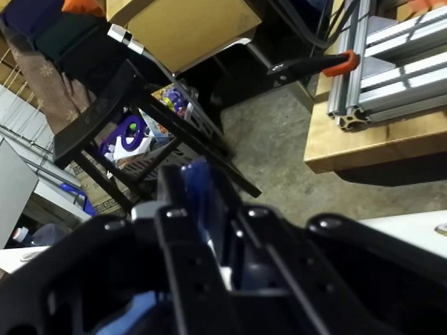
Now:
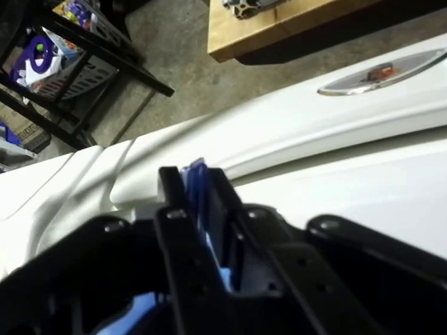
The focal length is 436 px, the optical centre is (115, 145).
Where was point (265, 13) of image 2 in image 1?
[375, 130]
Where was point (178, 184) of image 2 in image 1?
on the gripper
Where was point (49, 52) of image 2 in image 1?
[140, 132]
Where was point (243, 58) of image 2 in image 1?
[343, 173]
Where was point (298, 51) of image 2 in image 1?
[410, 176]
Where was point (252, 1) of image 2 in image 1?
[361, 115]
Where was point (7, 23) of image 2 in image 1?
[106, 99]
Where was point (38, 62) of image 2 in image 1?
[128, 140]
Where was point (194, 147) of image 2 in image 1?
hidden
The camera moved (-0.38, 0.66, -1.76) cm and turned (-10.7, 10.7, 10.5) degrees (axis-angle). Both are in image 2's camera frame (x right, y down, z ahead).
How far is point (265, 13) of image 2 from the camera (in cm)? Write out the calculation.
In image 1: (375, 130)
Lens distortion: small
Corrected for the turn = (375, 130) rotated by (10.7, -10.7, -10.5) degrees = (267, 14)
Parallax in x = 267 - 265 = 2 px, too small to triangulate
Depth by eye ≈ 55.7 cm
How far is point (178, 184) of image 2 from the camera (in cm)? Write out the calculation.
In image 1: it moves with the camera, so can't triangulate
Depth by eye ≈ 15.2 cm
